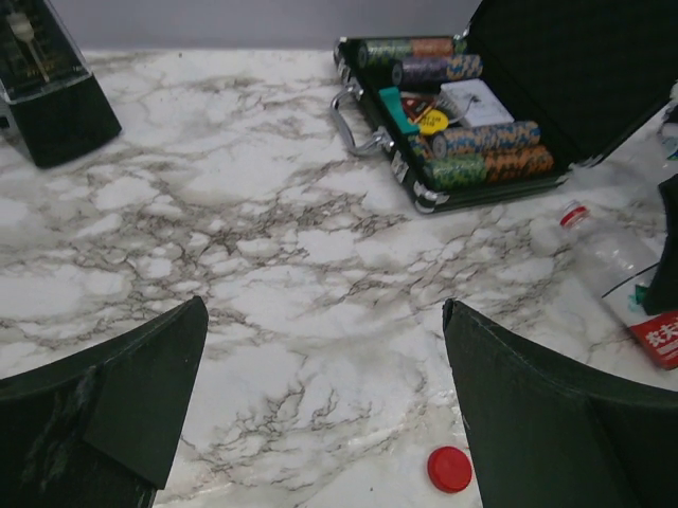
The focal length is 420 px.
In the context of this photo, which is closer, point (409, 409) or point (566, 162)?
point (409, 409)

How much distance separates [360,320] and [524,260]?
7.96 inches

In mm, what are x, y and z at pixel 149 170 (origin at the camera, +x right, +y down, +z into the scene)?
(-201, -92, 431)

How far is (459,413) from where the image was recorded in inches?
13.50

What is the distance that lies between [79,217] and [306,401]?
10.75 inches

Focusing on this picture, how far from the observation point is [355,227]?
434 millimetres

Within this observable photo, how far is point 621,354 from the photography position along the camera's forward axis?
0.402 meters

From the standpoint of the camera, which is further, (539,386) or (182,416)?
(182,416)

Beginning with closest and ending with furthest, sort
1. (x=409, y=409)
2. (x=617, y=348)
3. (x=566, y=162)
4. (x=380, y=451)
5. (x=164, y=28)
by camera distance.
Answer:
(x=380, y=451) < (x=409, y=409) < (x=617, y=348) < (x=566, y=162) < (x=164, y=28)

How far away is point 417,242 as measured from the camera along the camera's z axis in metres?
0.437

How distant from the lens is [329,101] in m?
0.548

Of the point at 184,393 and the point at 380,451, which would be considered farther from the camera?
the point at 380,451

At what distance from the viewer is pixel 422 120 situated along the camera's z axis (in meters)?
0.520

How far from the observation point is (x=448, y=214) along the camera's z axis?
467 millimetres

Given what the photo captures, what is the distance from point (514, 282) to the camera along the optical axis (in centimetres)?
42.9

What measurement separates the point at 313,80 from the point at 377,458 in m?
0.475

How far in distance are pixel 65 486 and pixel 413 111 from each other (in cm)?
52.4

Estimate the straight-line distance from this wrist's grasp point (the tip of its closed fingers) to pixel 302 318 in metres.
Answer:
0.223

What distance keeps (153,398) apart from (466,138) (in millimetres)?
451

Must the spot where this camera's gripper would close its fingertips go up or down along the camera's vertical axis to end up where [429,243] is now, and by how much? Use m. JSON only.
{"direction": "up", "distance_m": 0.035}

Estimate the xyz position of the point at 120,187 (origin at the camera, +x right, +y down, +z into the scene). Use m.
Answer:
(-0.222, -0.072, 0.413)

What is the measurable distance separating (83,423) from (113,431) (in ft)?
0.041

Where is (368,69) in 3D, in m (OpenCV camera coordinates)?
(0.036, -0.259, 0.564)

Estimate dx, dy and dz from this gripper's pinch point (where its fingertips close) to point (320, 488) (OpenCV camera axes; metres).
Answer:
(-0.009, 0.146, 0.147)

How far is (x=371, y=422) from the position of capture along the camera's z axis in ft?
1.072

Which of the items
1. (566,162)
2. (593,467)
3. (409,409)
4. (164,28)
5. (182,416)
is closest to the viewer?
(593,467)

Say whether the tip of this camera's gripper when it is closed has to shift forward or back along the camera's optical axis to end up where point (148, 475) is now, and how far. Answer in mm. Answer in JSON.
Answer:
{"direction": "back", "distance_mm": 44}
